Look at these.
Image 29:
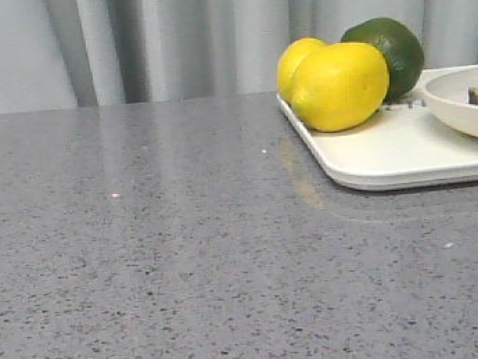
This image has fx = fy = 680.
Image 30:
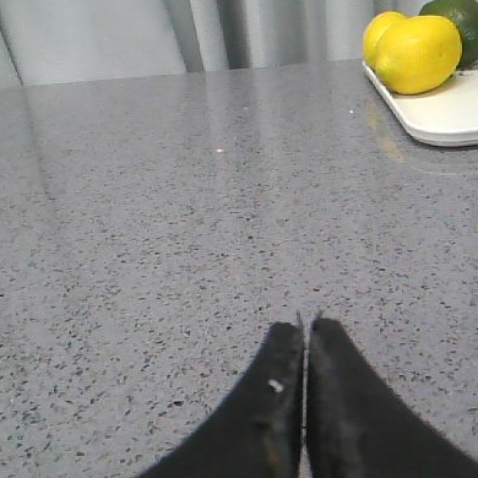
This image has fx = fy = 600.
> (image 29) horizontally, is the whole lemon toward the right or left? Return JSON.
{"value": "right"}
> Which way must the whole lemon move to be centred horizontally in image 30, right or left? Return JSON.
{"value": "left"}
